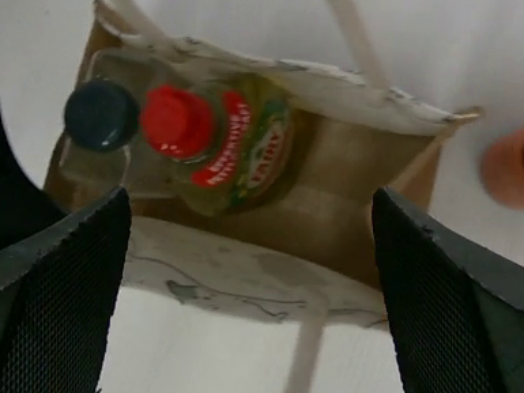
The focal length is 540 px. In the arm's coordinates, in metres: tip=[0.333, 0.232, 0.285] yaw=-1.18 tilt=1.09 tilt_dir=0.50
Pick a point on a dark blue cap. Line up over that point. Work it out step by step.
Dark blue cap: pixel (101, 112)
Going straight down, the gripper lands at: (326, 220)
Error right in the image ~ -0.093 m
Error up in the image ~ 0.046 m
Image right, in the arm's axes = (cos(yaw), sin(yaw)) = (cos(-1.18), sin(-1.18)) = (0.381, -0.925)
Image up, in the arm's axes = (-sin(yaw), cos(yaw)) = (0.925, 0.381)
Move = error right * image right + error up * image up = -0.093 * (0.381, -0.925) + 0.046 * (0.925, 0.381) = (0.007, 0.104) m
New position = tip + move = (0.333, 0.232) + (0.007, 0.104) = (0.340, 0.336) m
Length of the move = sqrt(0.007**2 + 0.104**2) = 0.104 m
Lined up already (within 0.02 m)? 0.104 >= 0.02, so no
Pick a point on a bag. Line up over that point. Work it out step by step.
Bag: pixel (294, 257)
Going straight down, the gripper lands at: (326, 220)
Error right in the image ~ -0.021 m
Error up in the image ~ -0.027 m
Image right, in the arm's axes = (cos(yaw), sin(yaw)) = (cos(-1.18), sin(-1.18)) = (0.381, -0.925)
Image up, in the arm's axes = (-sin(yaw), cos(yaw)) = (0.925, 0.381)
Move = error right * image right + error up * image up = -0.021 * (0.381, -0.925) + (-0.027) * (0.925, 0.381) = (-0.033, 0.009) m
New position = tip + move = (0.333, 0.232) + (-0.033, 0.009) = (0.300, 0.241) m
Length of the move = sqrt((-0.033)**2 + 0.009**2) = 0.034 m
Lined up already (within 0.02 m)? 0.034 >= 0.02, so no
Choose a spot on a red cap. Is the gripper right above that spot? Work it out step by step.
Red cap: pixel (176, 117)
Going straight down, the gripper lands at: (326, 220)
Error right in the image ~ -0.045 m
Error up in the image ~ 0.037 m
Image right, in the arm's axes = (cos(yaw), sin(yaw)) = (cos(-1.18), sin(-1.18)) = (0.381, -0.925)
Image up, in the arm's axes = (-sin(yaw), cos(yaw)) = (0.925, 0.381)
Move = error right * image right + error up * image up = -0.045 * (0.381, -0.925) + 0.037 * (0.925, 0.381) = (0.017, 0.056) m
New position = tip + move = (0.333, 0.232) + (0.017, 0.056) = (0.350, 0.288) m
Length of the move = sqrt(0.017**2 + 0.056**2) = 0.059 m
Lined up (within 0.02 m)? 0.059 >= 0.02, so no
